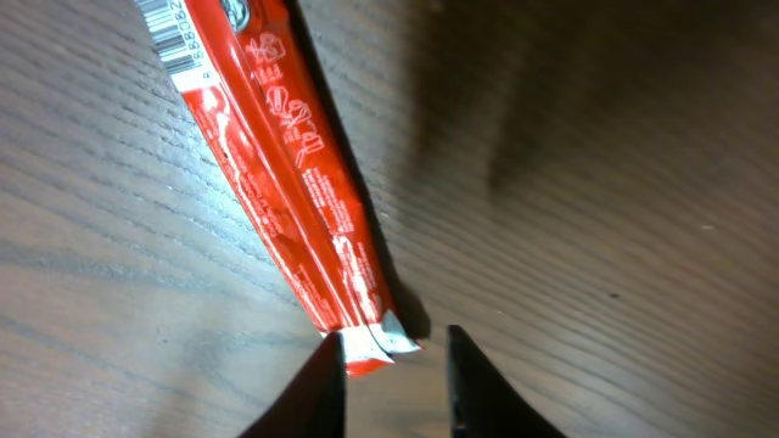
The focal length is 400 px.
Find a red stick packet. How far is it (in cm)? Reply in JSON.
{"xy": [234, 62], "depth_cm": 8.5}
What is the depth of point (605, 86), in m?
0.097
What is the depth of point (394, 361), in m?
0.160
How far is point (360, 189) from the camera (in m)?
0.114
